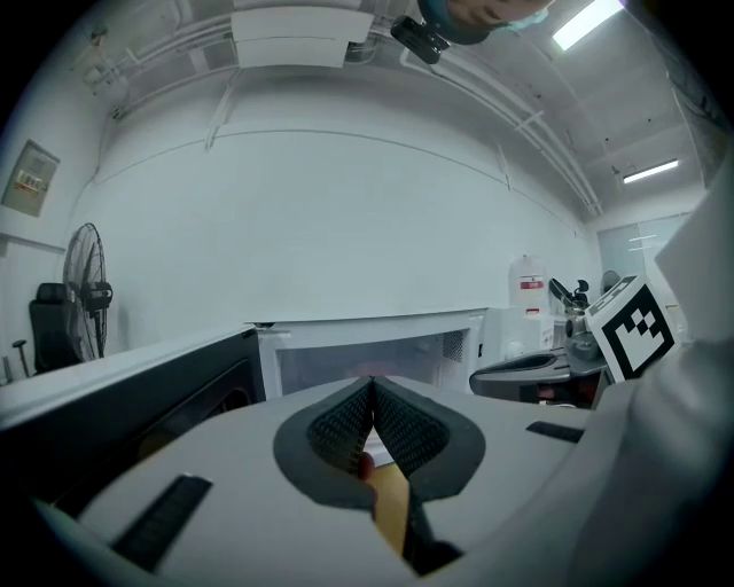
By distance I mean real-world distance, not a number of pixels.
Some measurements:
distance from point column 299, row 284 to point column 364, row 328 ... 29.0 inches
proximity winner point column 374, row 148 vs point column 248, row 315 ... Point column 248, row 315
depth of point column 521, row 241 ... 52.4 inches
